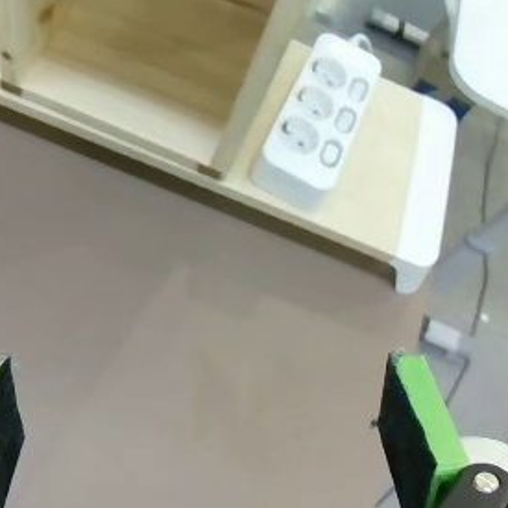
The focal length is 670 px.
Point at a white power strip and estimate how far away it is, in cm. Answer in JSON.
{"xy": [313, 133], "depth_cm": 57.5}
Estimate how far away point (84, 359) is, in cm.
53.6
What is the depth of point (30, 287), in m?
0.56
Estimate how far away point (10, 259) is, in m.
0.56
